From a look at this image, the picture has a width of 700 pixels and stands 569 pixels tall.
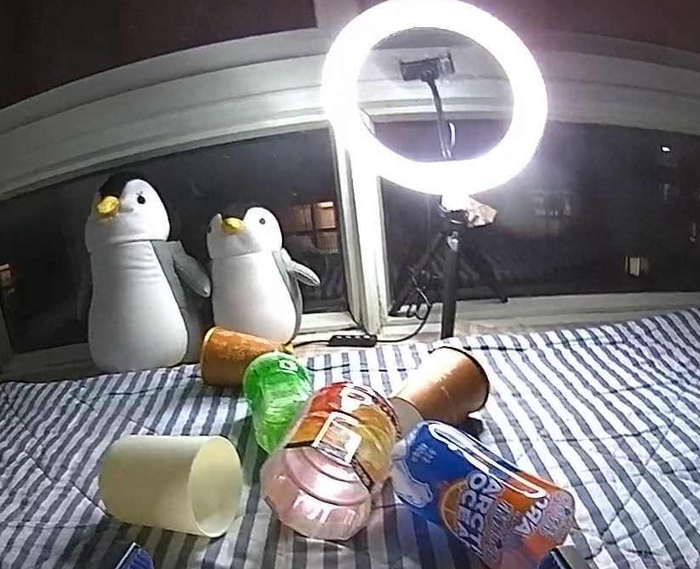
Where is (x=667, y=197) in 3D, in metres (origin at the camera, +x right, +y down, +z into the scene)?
(0.544, -0.179, 0.793)

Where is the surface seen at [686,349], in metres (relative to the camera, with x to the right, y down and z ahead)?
(0.439, 0.062, 0.585)

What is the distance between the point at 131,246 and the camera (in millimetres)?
685

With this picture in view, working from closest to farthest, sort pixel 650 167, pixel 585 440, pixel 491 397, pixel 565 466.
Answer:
pixel 565 466, pixel 585 440, pixel 491 397, pixel 650 167

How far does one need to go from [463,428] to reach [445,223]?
331mm

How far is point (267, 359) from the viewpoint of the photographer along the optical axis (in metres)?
0.53

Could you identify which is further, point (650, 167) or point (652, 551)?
point (650, 167)

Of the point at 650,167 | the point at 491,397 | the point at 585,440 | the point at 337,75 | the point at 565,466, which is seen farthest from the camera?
the point at 650,167

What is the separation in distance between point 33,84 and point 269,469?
2.527 ft

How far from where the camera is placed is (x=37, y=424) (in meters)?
0.56

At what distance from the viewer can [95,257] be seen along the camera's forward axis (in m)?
0.69

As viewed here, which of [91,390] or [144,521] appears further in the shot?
[91,390]

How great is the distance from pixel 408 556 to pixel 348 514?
1.99 inches

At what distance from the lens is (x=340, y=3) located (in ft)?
2.27

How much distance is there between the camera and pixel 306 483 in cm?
31.9

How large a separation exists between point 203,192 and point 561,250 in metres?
0.57

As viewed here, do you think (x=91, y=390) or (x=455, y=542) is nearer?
(x=455, y=542)

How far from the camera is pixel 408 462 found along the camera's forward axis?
0.34 m

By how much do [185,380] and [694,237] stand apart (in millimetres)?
875

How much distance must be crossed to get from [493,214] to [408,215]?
0.416ft

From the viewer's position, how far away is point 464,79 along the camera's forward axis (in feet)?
2.23

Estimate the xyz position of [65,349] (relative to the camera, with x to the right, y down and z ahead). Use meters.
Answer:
(-0.514, 0.096, 0.851)

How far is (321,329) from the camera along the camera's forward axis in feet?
2.65
